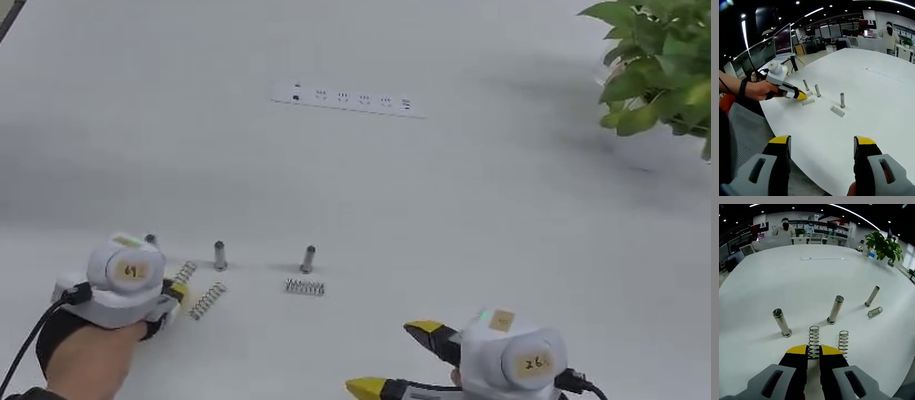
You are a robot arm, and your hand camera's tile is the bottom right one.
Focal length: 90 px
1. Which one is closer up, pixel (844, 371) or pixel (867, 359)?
Pixel (844, 371).
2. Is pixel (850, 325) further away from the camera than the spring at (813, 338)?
Yes.
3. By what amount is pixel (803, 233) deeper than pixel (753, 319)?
245.7 cm.
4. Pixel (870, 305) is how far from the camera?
19.8 cm.
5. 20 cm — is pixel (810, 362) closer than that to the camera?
Yes.
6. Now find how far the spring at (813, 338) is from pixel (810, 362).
4.1 cm.
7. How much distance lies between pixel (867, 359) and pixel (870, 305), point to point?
14.2 cm.
